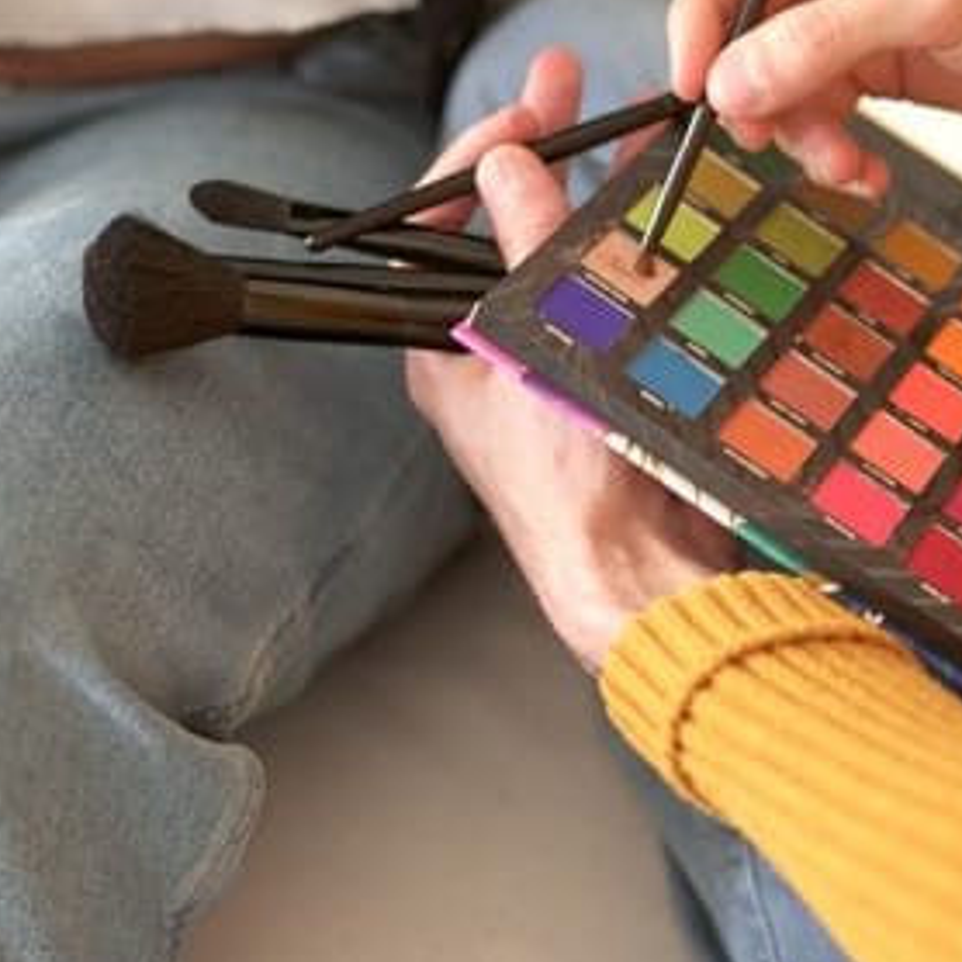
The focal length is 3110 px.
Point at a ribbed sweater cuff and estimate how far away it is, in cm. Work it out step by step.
Pixel: (711, 652)
Opposite edges: (610, 711), (825, 596)
Span in the image = sqrt((825 - 610)**2 + (711 - 596)**2) = 244 px
Physical span ~ 6.6 cm
Depth = focal length * physical span / span in the image = 3110 * 6.6 / 244 = 84.1 cm
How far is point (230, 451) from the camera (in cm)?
97.7
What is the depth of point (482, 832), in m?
1.01
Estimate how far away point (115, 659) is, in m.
0.93
